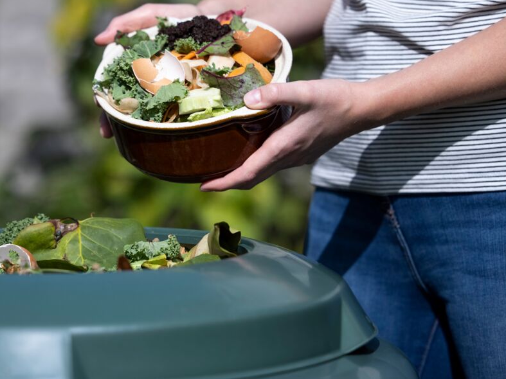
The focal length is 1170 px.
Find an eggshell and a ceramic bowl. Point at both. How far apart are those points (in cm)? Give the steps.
Eggshell: pixel (259, 44), depth ≈ 119.3 cm
Ceramic bowl: pixel (195, 137), depth ≈ 113.9 cm
Gap in the image plane ≈ 11.6 cm
Depth gap = 119.3 − 113.9 = 5.4 cm
Straight-line distance = √(gap in the image plane² + depth gap²) = √(11.6² + 5.4²) = 12.8 cm
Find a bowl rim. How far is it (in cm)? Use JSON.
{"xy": [204, 123], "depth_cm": 112.3}
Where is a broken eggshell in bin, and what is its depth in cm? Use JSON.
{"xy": [4, 257], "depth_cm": 109.4}
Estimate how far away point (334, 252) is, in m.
1.370
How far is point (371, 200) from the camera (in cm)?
132.0
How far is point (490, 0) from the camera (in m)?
1.179
